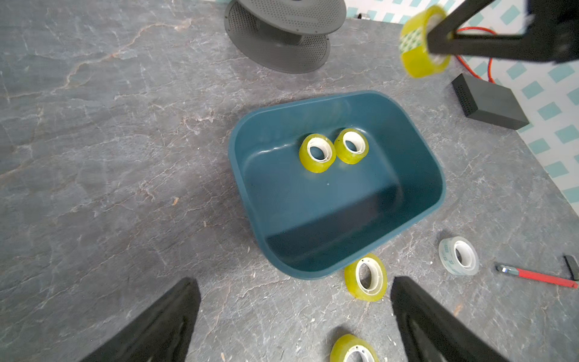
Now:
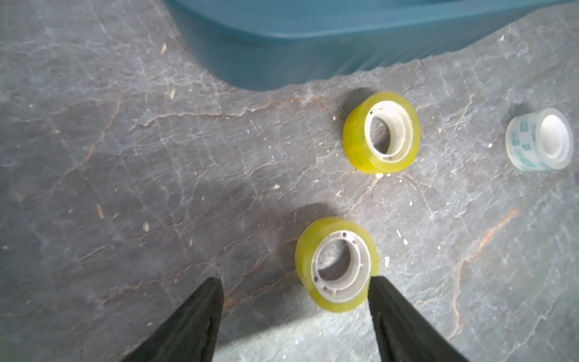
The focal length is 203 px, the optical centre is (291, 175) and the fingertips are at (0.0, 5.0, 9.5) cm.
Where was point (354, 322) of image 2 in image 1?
out of view
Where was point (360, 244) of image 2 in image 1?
[367, 353]
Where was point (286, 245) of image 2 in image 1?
[324, 360]
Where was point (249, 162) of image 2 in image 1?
[296, 307]
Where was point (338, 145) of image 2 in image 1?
[342, 284]
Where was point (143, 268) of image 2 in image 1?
out of view
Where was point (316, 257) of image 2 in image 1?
out of view
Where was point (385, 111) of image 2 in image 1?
[364, 261]
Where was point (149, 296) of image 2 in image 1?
out of view
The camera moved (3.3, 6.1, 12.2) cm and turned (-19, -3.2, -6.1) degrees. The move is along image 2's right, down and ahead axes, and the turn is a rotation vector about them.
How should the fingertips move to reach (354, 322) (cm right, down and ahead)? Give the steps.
Match in image 1: out of view, so can't triangulate
Depth by eye ≈ 12.9 cm
Right of the camera ≈ 4.0 cm
Down from the camera ≈ 8.8 cm
From the fingertips = (right, down, depth) − fingertips = (4.0, 8.8, 12.9) − (0.0, 5.0, 9.5) = (4.0, 3.8, 3.4) cm
Between the fingers? no
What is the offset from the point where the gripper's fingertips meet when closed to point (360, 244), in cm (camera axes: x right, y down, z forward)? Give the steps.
Match in image 1: (367, 353)
Lens distortion: small, but non-square pixels can throw off triangulation
Depth by eye ≈ 11.5 cm
Right of the camera ≈ 3.9 cm
Down from the camera ≈ 3.7 cm
From the fingertips = (right, down, depth) − fingertips = (3.9, 3.7, 11.5) − (0.0, 5.0, 9.5) = (3.9, -1.3, 2.0) cm
Between the fingers? no
